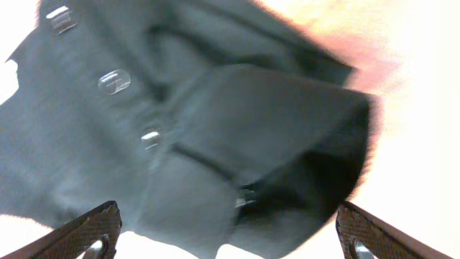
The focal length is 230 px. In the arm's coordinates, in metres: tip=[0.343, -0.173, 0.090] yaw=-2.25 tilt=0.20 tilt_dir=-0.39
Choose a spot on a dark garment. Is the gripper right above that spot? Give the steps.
Dark garment: at (221, 147)
Where the gripper would land: (235, 145)
Gap right in the image ≈ -0.011 m
Gap up in the image ≈ -0.002 m
Image right, in the arm's axes = (cos(yaw), sin(yaw)) = (cos(-2.25), sin(-2.25)) = (-0.628, -0.778)
Image up, in the arm's axes = (-sin(yaw), cos(yaw)) = (0.778, -0.628)
Move = gap right · image right + gap up · image up = -0.011 · (-0.628, -0.778) + (-0.002) · (0.778, -0.628) = (0.005, 0.010) m
Goal = tip + move = (0.343, -0.173) + (0.005, 0.010) = (0.348, -0.163) m
Distance to move = √(0.005² + 0.010²) = 0.011 m
Lined up (within 0.02 m)? 0.011 < 0.02, so yes
